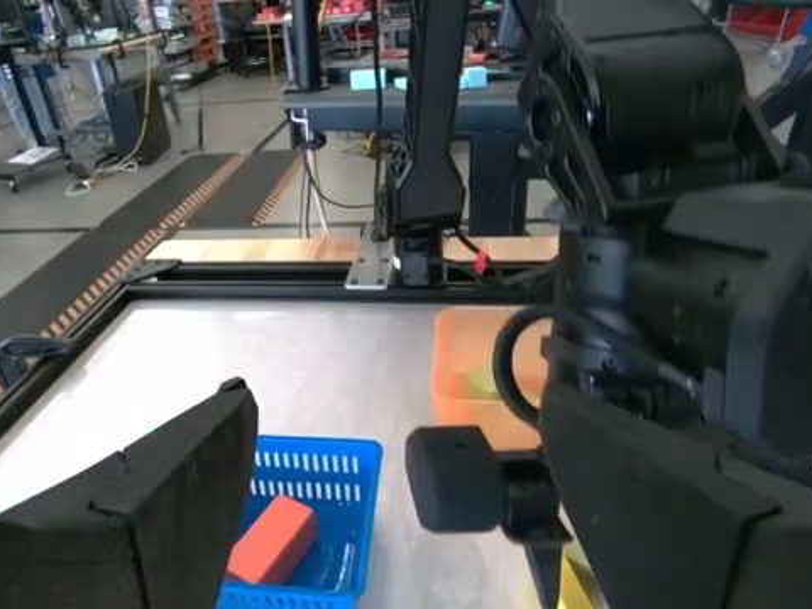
What's the along-axis gap between the gripper tips and the red block at (273,547)?
=> 16.9 centimeters
For alignment with the red block at (273,547), how should the TCP move across and up or down in its own frame?
=> 5.9 centimeters to the left, then 19.7 centimeters down
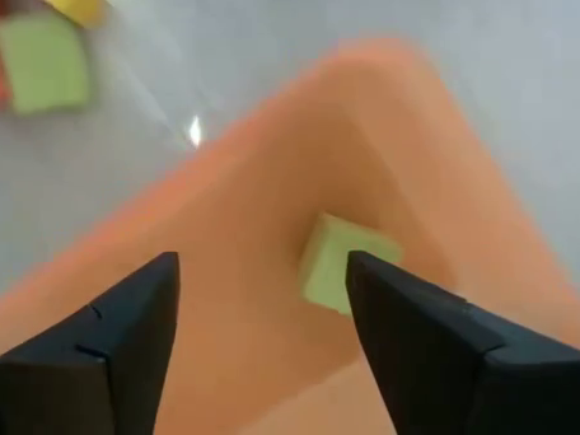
What's the along-axis gap between the gripper tips and the green block at (40,46)?
=> 8.8 centimeters
For alignment with the green block at (40,46), how should the TCP move across and up or down in its own frame?
=> 9.2 centimeters to the left, then 5.6 centimeters up
